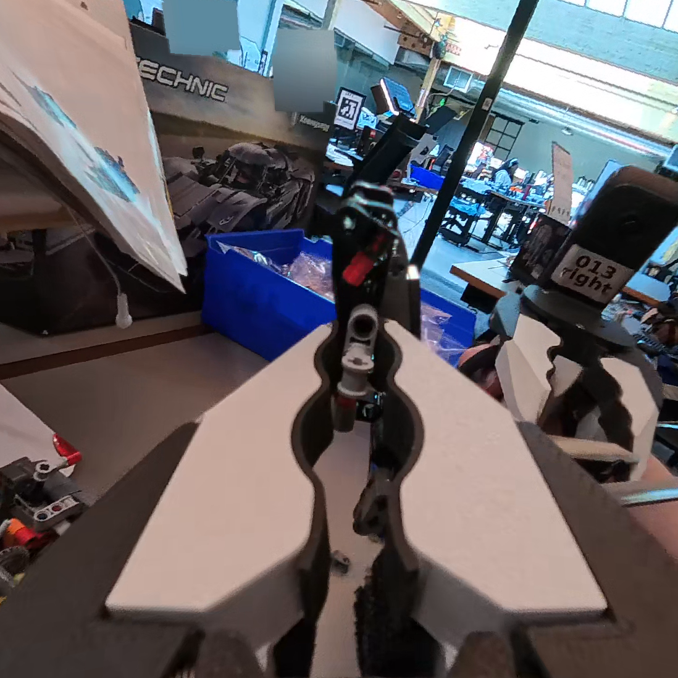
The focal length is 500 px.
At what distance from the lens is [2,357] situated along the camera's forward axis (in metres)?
0.420

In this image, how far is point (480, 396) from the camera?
10.0 centimetres

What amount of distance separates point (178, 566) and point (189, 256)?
0.537 metres

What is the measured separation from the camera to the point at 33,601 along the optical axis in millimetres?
63

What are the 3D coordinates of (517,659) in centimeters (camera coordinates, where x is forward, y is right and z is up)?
(5.6, 2.2, -3.9)

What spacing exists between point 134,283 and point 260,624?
0.505m

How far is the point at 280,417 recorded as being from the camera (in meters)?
0.095

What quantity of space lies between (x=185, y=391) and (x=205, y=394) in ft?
0.058

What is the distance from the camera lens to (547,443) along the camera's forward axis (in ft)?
0.284

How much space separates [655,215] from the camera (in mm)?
268

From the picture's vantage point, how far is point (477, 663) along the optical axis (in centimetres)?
5.3

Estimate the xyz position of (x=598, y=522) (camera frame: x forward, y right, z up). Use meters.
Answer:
(0.071, 0.039, -0.028)

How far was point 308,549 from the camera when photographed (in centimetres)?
6.9

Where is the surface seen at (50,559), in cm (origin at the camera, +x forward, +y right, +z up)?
(6.9, -4.0, -3.1)

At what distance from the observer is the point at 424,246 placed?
1675 mm
